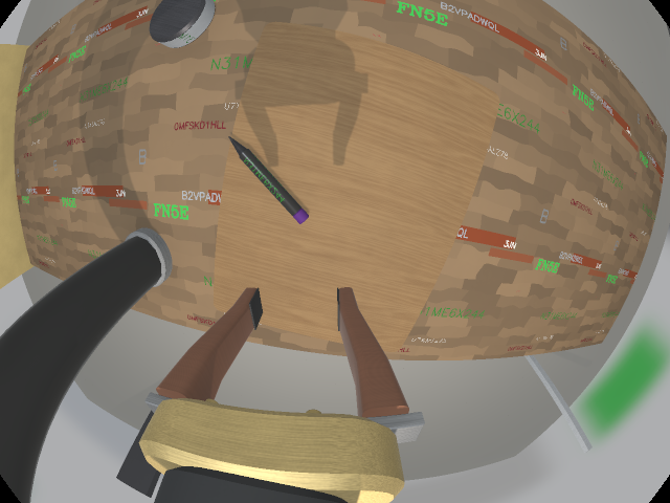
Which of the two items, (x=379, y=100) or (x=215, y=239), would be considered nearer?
(x=379, y=100)

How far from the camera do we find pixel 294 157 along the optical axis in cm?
25.9

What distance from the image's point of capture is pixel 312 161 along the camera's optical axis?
0.261 m

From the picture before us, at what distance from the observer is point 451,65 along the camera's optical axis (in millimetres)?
211

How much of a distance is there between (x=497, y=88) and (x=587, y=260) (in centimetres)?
36.0

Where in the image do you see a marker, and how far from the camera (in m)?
[270, 182], 0.256 m

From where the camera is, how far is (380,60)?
0.702ft

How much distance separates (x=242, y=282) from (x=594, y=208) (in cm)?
58.8

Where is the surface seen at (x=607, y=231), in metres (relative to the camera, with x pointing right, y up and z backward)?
(0.527, 0.039, -0.274)

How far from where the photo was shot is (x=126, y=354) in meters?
1.790

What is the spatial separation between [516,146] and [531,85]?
9.6 cm

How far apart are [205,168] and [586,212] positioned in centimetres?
58.2

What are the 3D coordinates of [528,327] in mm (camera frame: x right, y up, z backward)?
(358, -141, -352)

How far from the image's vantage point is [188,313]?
0.349 metres

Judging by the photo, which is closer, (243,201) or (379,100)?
(379,100)

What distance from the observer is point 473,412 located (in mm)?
1970

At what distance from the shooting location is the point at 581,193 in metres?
0.255

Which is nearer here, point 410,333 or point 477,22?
point 477,22

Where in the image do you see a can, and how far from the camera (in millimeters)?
[182, 22], 160 millimeters
